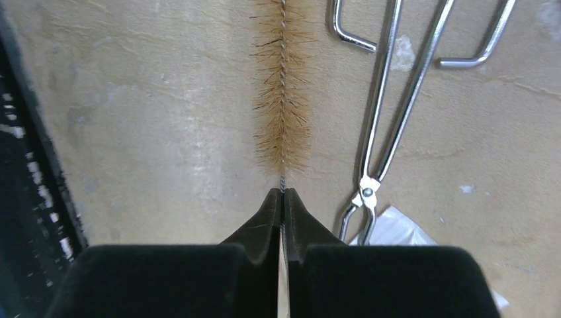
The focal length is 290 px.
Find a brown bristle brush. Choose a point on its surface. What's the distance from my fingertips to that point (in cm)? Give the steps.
Where the fingertips would meet: pixel (282, 193), depth ≈ 15.0 cm
Brown bristle brush: pixel (283, 26), depth ≈ 13.0 cm
Ahead = object depth - fingertip depth = 13.0 - 15.0 = -2.0 cm
Right of the fingertips ≈ 0.1 cm
Down from the fingertips ≈ -7.7 cm
Distance = sqrt(ahead^2 + right^2 + down^2) = sqrt((-2.0)^2 + 0.1^2 + (-7.7)^2) = 8.0 cm
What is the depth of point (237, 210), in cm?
16.6
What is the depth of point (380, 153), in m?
0.153
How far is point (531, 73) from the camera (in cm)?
13.7
